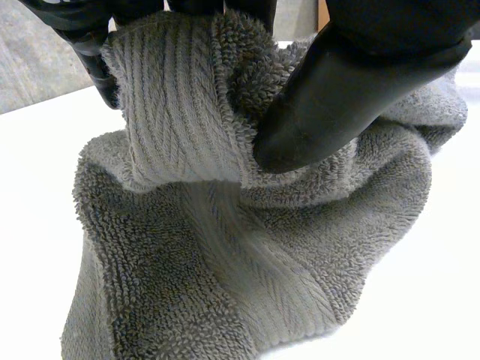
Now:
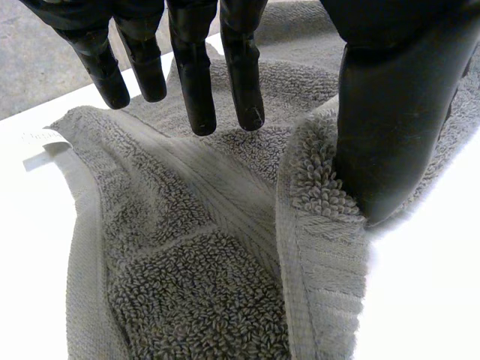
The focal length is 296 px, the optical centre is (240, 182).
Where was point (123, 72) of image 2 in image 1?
[28, 107]
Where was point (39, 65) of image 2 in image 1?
out of view
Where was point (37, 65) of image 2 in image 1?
out of view
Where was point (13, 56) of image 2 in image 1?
out of view
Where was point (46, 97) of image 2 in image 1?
out of view
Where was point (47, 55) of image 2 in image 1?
out of view
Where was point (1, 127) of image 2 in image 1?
out of view
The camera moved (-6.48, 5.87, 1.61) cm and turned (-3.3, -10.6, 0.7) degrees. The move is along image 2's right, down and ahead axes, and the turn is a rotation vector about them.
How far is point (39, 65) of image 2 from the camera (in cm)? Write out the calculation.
In image 1: out of view, so can't triangulate
Depth ≈ 56.4 cm
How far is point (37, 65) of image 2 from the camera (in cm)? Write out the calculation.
In image 1: out of view, so can't triangulate
Depth ≈ 56.2 cm
